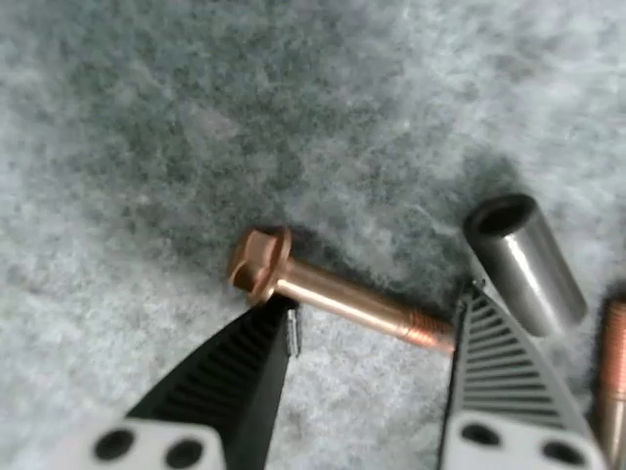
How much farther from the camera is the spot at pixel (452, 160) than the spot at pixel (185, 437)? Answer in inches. 2.2
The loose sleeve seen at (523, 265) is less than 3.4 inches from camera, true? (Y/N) N
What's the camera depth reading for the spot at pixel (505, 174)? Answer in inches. 5.2
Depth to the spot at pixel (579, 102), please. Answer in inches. 5.0
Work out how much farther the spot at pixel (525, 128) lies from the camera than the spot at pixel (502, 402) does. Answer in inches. 1.8
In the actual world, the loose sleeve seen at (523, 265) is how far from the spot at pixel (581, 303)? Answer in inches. 1.0
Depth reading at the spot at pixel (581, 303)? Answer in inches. 5.2
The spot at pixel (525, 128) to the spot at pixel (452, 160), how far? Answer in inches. 0.9
